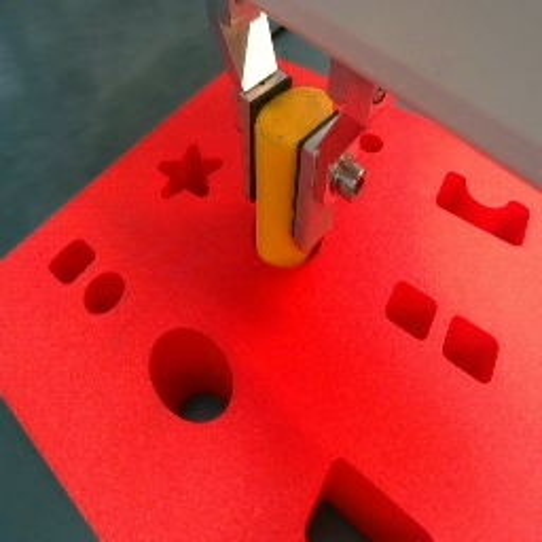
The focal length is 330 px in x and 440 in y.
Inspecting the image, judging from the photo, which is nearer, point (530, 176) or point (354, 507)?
point (530, 176)

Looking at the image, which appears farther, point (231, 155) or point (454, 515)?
point (231, 155)

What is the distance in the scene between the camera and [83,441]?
123 mm

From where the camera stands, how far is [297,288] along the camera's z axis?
0.150m

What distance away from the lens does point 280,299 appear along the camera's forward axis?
14.7 centimetres

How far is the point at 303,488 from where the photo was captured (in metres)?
0.113

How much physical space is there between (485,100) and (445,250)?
0.106 metres

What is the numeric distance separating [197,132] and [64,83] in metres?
0.123

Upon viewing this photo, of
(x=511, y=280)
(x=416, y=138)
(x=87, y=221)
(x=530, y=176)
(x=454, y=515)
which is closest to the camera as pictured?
(x=530, y=176)

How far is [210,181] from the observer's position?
7.20 inches

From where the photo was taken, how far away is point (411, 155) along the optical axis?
188mm

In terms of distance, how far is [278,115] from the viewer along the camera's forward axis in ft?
0.418

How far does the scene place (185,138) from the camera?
199 millimetres

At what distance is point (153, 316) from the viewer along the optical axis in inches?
5.73

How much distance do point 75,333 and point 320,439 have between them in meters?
0.109

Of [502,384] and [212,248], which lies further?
[212,248]

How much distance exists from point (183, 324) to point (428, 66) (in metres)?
0.114

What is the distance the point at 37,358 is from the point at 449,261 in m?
0.186

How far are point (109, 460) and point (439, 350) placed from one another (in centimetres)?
13.2

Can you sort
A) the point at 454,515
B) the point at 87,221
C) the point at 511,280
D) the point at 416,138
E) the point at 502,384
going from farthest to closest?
the point at 416,138, the point at 87,221, the point at 511,280, the point at 502,384, the point at 454,515

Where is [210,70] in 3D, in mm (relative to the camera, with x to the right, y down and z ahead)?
(-52, -148, 321)

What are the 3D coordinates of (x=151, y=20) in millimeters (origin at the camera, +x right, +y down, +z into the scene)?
(-99, -166, 286)

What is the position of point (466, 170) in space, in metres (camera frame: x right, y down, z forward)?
(0.111, -0.042, 0.180)
